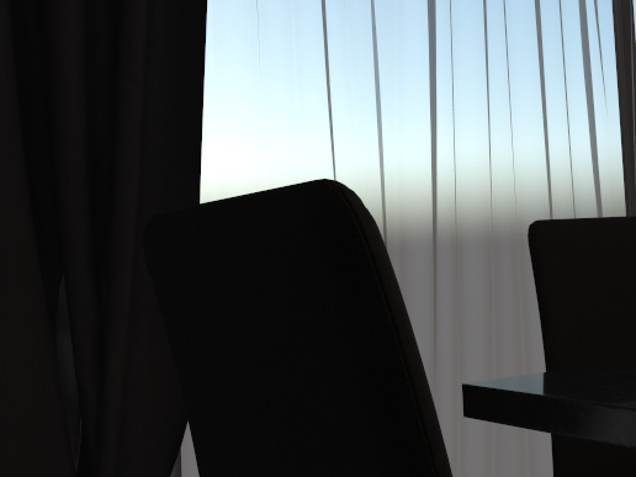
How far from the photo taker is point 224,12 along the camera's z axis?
3250mm

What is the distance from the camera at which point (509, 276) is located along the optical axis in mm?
3681

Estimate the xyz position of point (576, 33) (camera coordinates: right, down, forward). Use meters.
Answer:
(0.94, -0.75, 3.87)

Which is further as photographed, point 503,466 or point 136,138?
point 503,466

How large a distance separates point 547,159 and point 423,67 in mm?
588

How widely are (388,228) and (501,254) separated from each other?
472 millimetres

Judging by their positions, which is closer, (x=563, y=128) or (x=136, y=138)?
(x=136, y=138)

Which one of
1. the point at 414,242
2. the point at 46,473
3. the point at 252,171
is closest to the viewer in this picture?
the point at 46,473

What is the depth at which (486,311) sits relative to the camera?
3596 millimetres

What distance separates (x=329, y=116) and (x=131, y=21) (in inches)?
27.5

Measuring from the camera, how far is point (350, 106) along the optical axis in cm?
339

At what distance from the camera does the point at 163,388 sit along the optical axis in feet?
9.73

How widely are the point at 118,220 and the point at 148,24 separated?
54 cm

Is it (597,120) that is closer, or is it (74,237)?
(74,237)

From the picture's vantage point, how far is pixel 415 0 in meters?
3.53

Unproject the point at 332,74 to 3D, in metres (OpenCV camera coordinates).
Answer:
(0.04, -0.51, 3.41)

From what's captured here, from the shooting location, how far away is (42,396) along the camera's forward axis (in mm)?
2822

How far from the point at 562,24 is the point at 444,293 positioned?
1135mm

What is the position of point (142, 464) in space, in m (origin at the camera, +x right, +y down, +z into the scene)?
(-0.43, 0.56, 2.94)

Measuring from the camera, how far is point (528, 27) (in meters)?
3.75

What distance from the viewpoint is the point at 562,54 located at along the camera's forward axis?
3826 millimetres

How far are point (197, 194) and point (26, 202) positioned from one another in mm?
414

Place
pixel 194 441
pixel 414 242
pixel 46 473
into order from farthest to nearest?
pixel 414 242
pixel 46 473
pixel 194 441
